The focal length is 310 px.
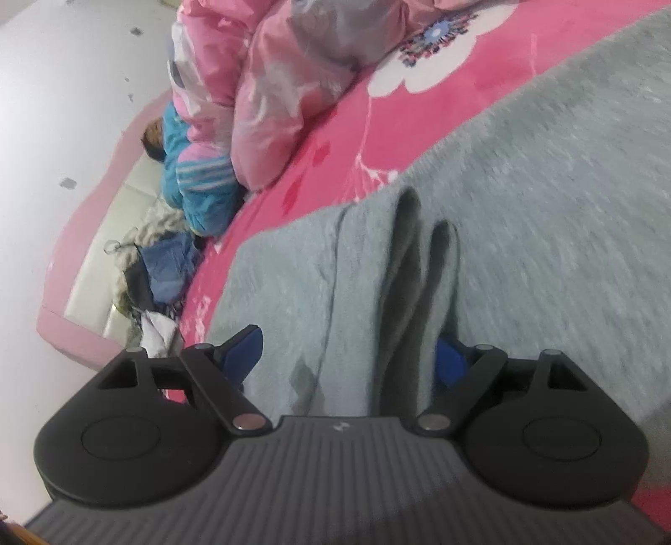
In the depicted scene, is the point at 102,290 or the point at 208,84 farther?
the point at 102,290

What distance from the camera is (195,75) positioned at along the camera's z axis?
0.422 m

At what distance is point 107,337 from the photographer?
1.027 meters

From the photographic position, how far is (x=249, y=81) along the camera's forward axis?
0.440 metres

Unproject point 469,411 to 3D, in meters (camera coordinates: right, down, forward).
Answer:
(0.030, 0.034, 0.062)

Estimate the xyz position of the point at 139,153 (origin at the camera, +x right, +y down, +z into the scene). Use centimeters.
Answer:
(-105.8, -57.6, 132.9)

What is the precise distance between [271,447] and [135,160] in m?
1.734

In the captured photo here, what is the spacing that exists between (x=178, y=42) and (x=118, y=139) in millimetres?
1267

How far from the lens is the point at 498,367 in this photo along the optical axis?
8.1cm

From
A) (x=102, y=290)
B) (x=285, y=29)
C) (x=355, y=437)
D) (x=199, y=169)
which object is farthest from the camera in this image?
(x=102, y=290)

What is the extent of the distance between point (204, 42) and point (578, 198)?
0.552 m

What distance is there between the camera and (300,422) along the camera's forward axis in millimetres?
61

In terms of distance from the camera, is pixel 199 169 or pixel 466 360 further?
pixel 199 169

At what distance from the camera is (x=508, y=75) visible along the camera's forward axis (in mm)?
206

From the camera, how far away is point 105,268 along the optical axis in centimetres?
109.4

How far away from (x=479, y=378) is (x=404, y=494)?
1.78 inches

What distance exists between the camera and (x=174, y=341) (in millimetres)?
775

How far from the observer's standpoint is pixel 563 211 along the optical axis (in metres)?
0.120

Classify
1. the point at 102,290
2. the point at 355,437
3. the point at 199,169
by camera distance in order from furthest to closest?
the point at 102,290 > the point at 199,169 > the point at 355,437

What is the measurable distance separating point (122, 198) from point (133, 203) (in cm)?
6.8

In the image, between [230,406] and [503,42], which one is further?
[503,42]

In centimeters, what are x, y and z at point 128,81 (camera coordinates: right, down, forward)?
(-130.3, -111.5, 135.2)

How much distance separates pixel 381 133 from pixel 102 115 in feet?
5.774
